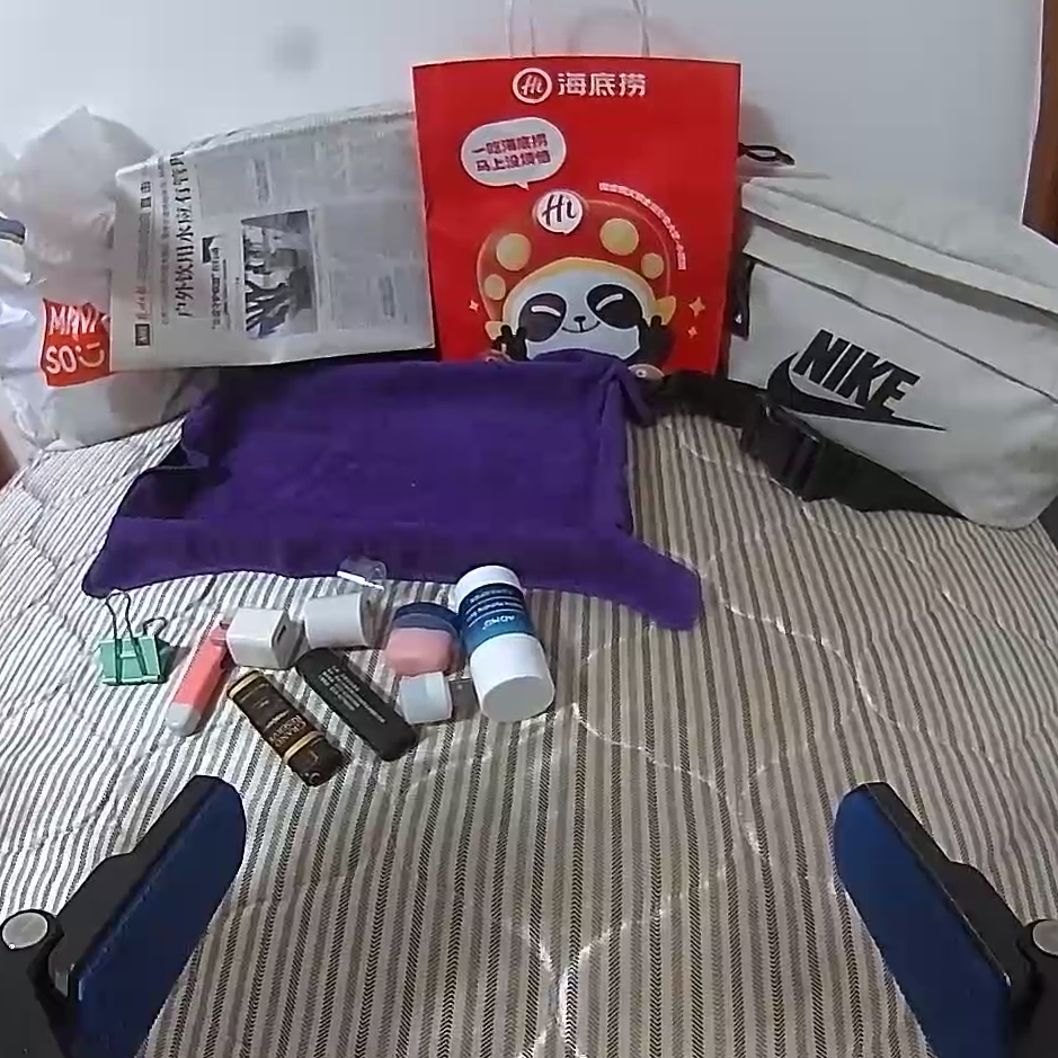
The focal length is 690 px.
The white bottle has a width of 34 mm.
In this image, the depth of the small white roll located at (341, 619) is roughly 349 mm.
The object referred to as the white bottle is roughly 81 mm long.
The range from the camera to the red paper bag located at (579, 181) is 436 mm.
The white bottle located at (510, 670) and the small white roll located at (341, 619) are 100 mm apart.
